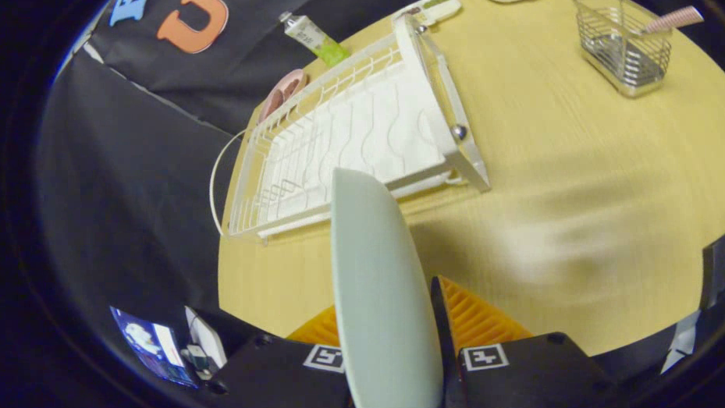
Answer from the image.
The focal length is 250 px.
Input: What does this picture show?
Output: A gripper with orange fingers holds a pale green dish over a light wooden table with a white rack on it.
Input: How much distance separates the camera from point (x=315, y=15)? Answer in a sentence.
Output: From where the picture was taken, point (x=315, y=15) is about 20.9 in away.
Input: For this image, is the camera closer to point (x=248, y=41) or not, when compared with point (x=476, y=340)? Yes or no?
Output: no
Input: Which has more distance from the camera: the wooden table at (x=591, y=153) or the green-and-white tube at (x=313, y=39)? Answer in a sentence.
Output: Between the wooden table at (x=591, y=153) and the green-and-white tube at (x=313, y=39), the one that lies farther from the camera is the green-and-white tube.
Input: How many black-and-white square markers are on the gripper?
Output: There are two black-and-white square markers on the gripper.
Input: Please tell me the depth of point (x=479, y=228) as seen from the camera. Answer in a sentence.
Output: Seen from the camera, point (x=479, y=228) lies at a depth of 7.5 in.
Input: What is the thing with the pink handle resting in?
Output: A metal wire basket
